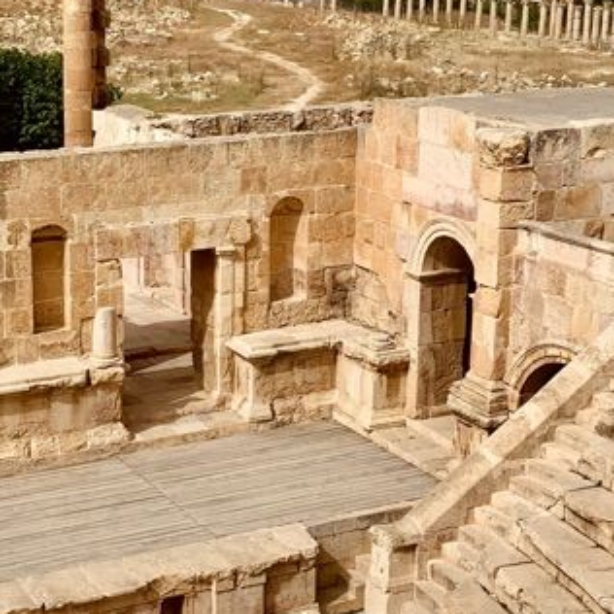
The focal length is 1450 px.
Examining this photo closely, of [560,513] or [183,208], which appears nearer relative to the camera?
[560,513]

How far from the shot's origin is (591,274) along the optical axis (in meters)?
13.9

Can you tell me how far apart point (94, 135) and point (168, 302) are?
3249mm

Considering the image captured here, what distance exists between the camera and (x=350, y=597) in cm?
1384

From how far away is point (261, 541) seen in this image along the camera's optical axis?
1307 centimetres

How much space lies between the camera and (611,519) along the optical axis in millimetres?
11280

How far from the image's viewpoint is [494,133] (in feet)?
47.7

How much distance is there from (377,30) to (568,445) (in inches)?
2559

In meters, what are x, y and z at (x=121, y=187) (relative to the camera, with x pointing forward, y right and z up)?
(15.35, -1.98, 1.27)

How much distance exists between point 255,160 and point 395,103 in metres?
1.69

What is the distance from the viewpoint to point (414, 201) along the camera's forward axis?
16071 millimetres

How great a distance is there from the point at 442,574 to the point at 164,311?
8739mm

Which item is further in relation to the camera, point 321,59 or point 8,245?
point 321,59

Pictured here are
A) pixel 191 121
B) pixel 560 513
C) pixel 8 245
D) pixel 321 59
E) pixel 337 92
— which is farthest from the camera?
pixel 321 59

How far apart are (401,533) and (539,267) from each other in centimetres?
353

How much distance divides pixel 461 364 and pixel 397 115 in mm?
2921

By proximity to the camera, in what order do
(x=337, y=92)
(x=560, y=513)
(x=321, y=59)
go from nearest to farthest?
(x=560, y=513), (x=337, y=92), (x=321, y=59)

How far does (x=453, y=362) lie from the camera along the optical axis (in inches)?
649

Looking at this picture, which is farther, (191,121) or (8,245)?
(191,121)

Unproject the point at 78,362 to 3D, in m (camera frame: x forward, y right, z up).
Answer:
(15.24, -2.42, -0.59)

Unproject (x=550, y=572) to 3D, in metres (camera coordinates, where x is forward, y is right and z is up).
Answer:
(11.39, 1.91, -2.07)

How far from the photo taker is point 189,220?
1586cm

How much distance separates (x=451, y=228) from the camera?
15.5 m
